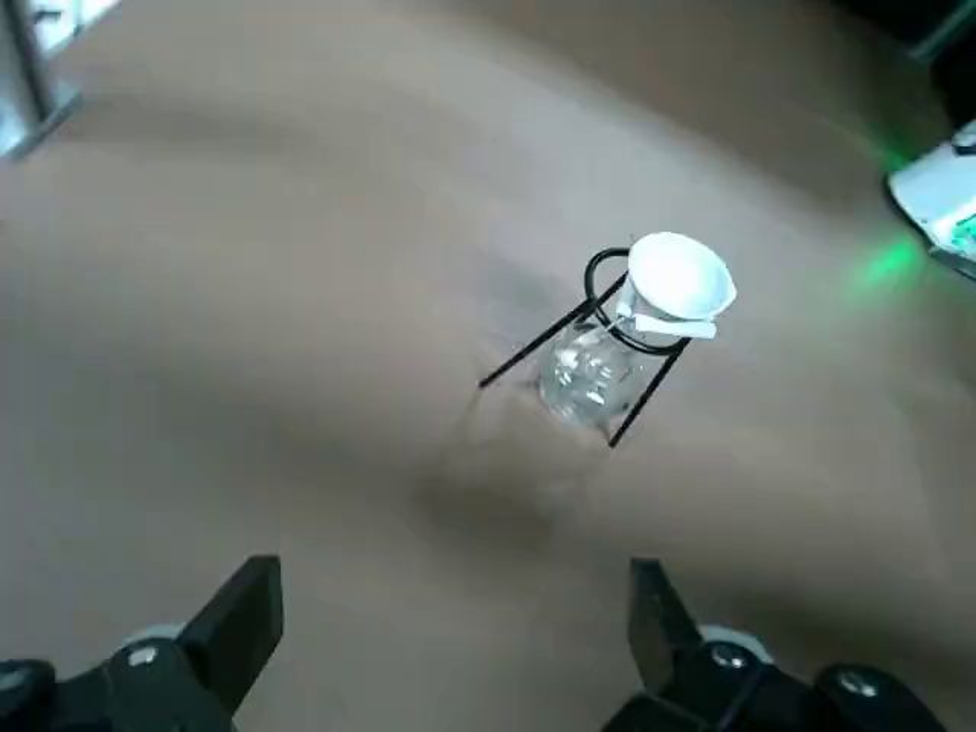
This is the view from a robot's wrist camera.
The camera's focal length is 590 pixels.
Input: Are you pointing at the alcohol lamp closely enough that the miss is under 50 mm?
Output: No
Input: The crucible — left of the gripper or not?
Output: No
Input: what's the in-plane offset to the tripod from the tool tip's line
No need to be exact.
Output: Right 116 mm / up 4 mm
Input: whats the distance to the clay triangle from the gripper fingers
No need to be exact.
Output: 250 mm
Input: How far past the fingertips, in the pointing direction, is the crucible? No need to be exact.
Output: 217 mm
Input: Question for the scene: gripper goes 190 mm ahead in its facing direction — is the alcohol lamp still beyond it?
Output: Yes
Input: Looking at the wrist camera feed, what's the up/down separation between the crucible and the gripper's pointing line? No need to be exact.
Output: Up 84 mm
